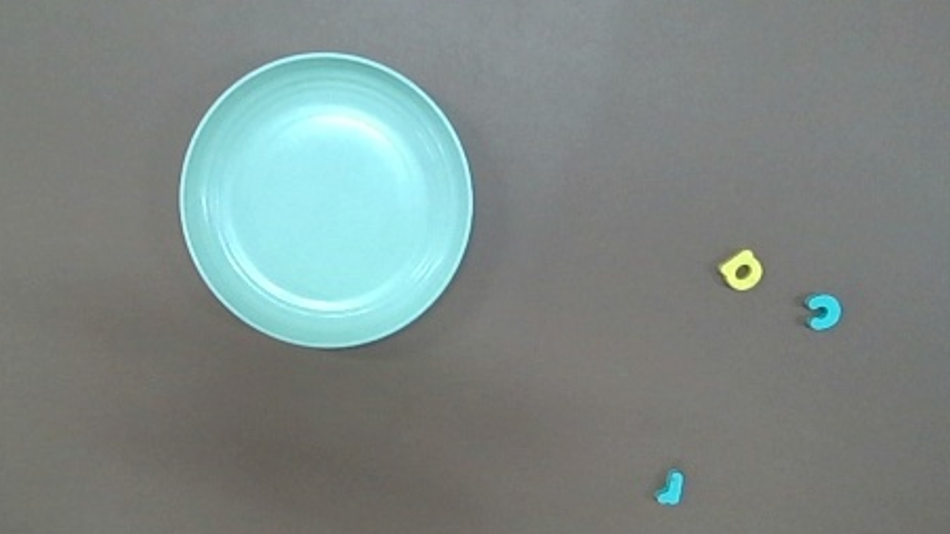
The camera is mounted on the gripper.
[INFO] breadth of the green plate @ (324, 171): 196 mm
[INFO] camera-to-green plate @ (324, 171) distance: 563 mm
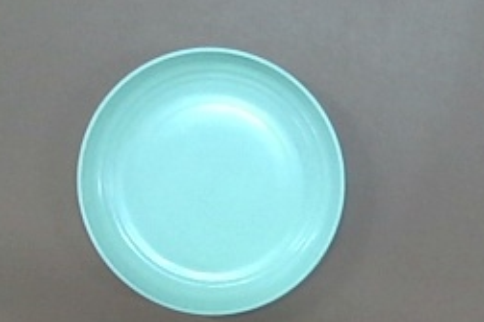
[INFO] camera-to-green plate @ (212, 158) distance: 565 mm
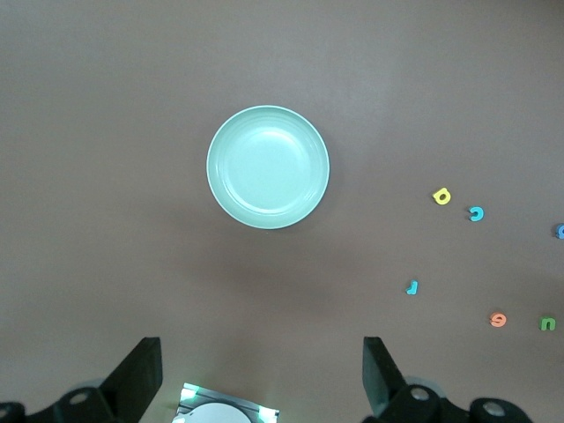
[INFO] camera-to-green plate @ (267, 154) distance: 563 mm
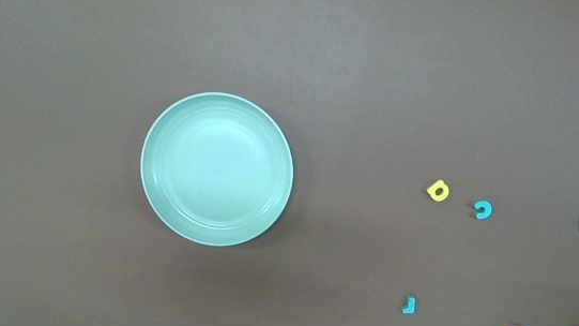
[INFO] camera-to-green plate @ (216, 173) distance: 553 mm
